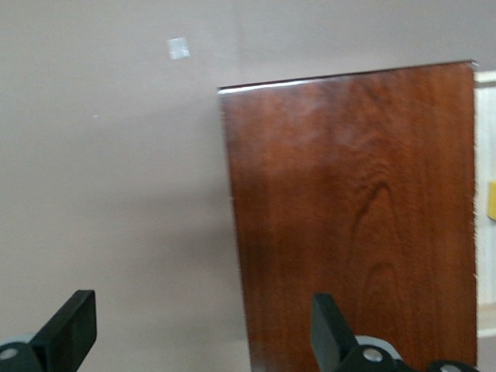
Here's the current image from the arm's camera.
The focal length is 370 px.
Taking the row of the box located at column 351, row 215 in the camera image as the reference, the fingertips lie below it.
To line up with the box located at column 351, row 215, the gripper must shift right.
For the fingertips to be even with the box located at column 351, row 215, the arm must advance 217 mm.
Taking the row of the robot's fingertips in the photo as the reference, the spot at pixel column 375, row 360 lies below it.
